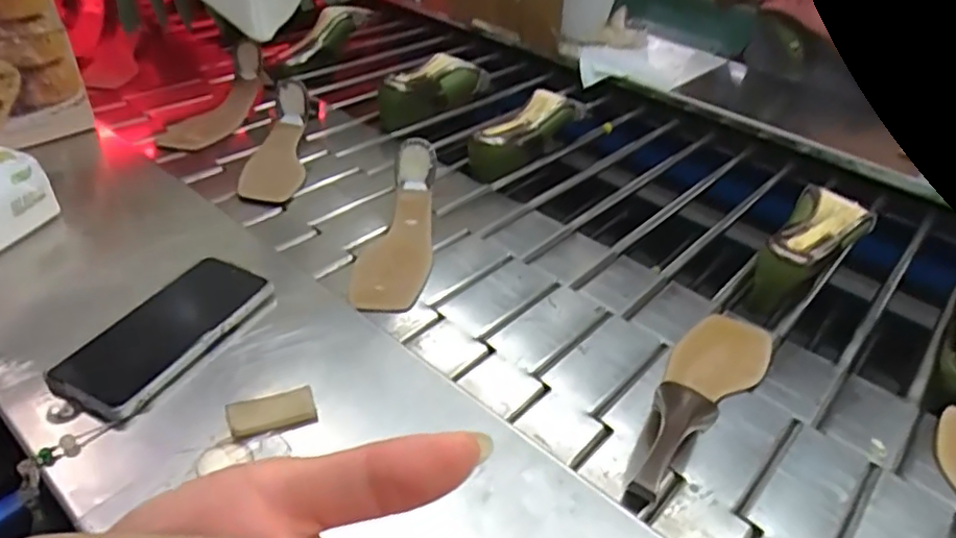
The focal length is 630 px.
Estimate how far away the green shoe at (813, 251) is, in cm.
72.2
